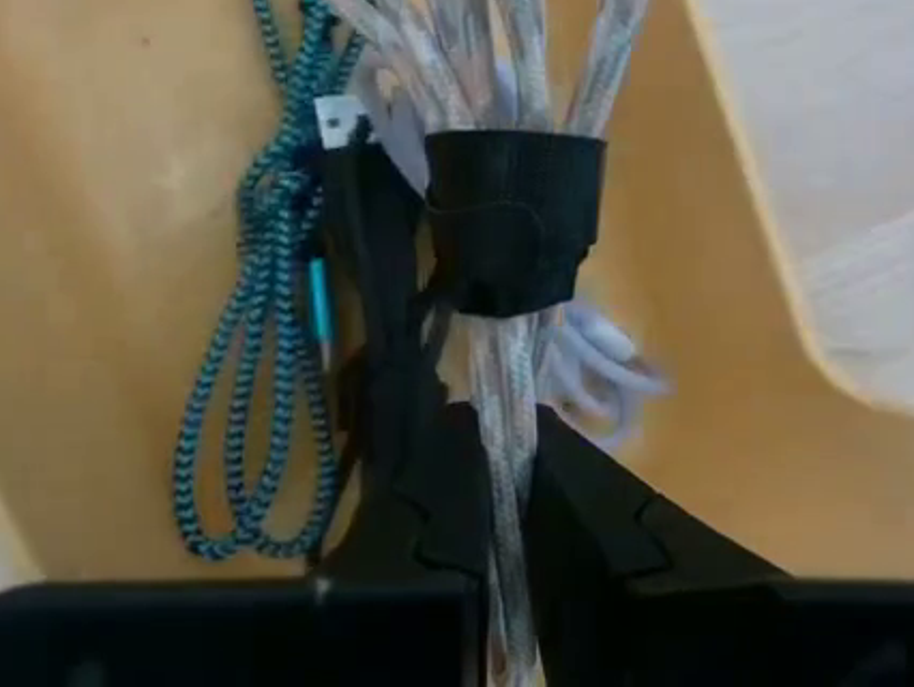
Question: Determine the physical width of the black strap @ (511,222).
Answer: 2 cm

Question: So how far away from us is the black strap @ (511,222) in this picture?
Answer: 9 cm

